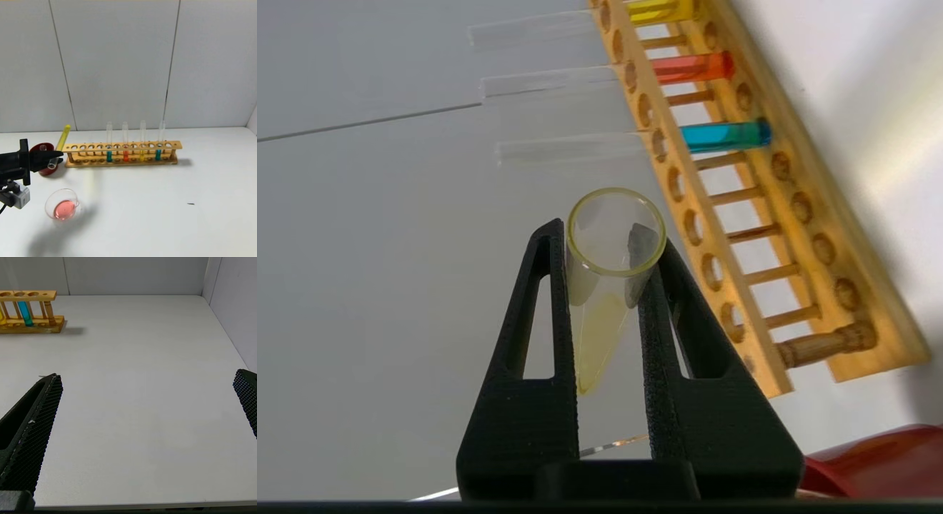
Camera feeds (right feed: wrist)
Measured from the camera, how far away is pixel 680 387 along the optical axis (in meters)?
0.081

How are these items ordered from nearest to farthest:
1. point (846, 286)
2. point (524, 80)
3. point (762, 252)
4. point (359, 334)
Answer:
point (846, 286) < point (762, 252) < point (359, 334) < point (524, 80)

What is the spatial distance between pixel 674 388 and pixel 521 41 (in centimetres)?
59.8

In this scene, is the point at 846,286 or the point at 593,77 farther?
the point at 593,77

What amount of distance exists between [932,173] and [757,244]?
0.156 metres

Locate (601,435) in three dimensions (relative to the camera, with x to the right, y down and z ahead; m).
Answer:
(0.001, 0.160, 0.417)

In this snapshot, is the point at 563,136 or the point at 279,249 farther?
the point at 563,136

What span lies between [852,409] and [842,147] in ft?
0.559

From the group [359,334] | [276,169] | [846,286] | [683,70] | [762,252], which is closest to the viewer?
[846,286]

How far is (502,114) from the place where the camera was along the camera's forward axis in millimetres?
537

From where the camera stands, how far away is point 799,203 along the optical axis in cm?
29.9

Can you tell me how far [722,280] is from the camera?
0.838 feet

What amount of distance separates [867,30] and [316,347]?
47.7 centimetres

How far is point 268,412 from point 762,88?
47.6 centimetres

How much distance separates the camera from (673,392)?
0.080 m

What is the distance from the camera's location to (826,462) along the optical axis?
0.207 meters

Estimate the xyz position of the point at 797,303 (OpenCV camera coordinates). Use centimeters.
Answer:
(13.1, 3.1, 31.8)

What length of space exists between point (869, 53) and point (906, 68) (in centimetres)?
2.3

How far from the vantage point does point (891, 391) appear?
0.914 ft

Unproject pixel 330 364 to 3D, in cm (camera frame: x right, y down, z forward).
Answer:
(-25.0, 10.0, 40.5)

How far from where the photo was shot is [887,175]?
0.249 m

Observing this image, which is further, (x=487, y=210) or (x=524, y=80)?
(x=524, y=80)

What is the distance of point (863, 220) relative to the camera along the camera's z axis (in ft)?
0.887
